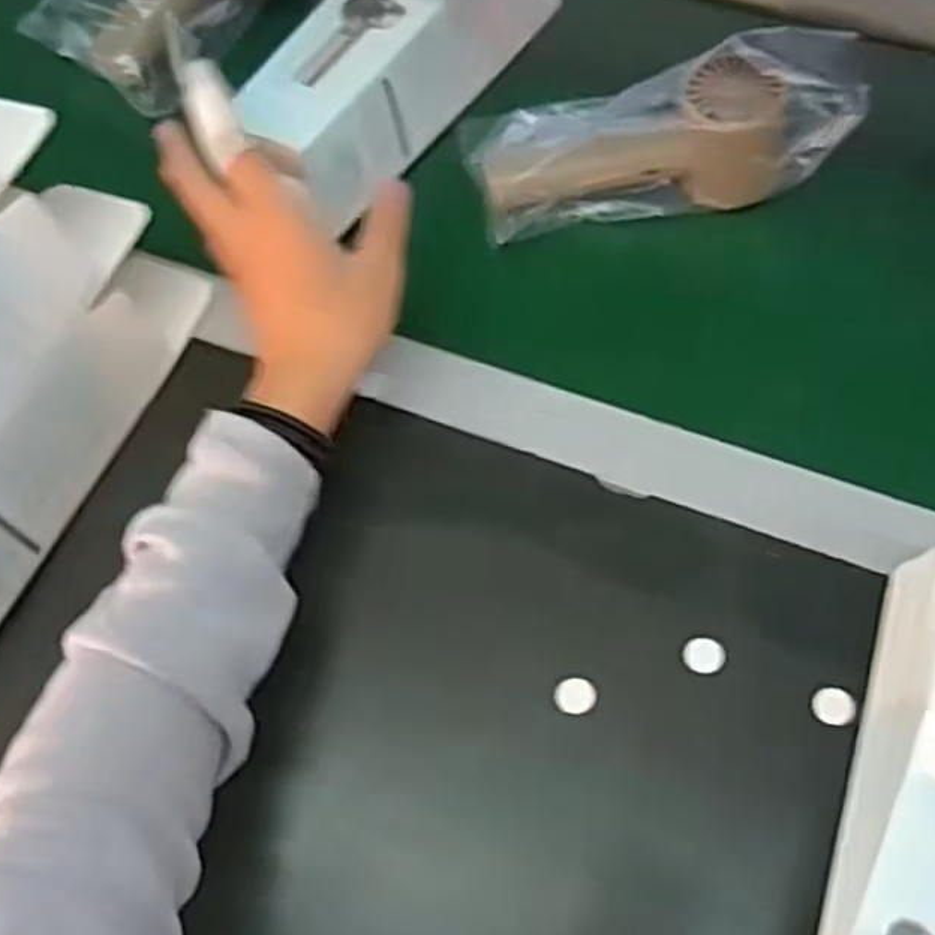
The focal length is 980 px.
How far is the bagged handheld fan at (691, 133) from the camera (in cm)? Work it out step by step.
Edges: (484, 212), (865, 79)
True size ≈ 21.4 cm
Apparent size = √((865 − 484)² + (212 − 79)²) = 404 px
Distance from the camera = focal length × true size ÷ apparent size = 980 × 21.4 ÷ 404 = 51.9 cm
